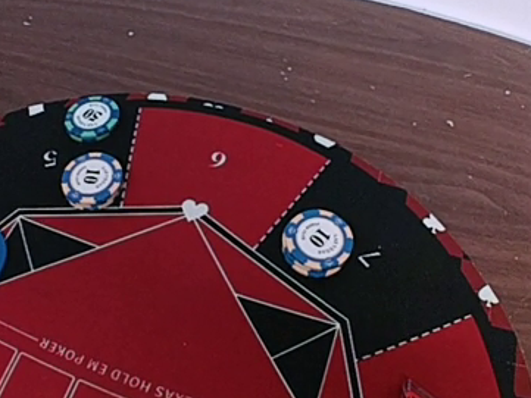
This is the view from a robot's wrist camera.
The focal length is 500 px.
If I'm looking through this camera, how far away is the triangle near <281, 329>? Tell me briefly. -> It's about 26.1 centimeters away.
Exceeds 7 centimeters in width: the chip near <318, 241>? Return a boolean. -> False
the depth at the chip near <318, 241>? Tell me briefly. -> It's 28.7 centimeters away.
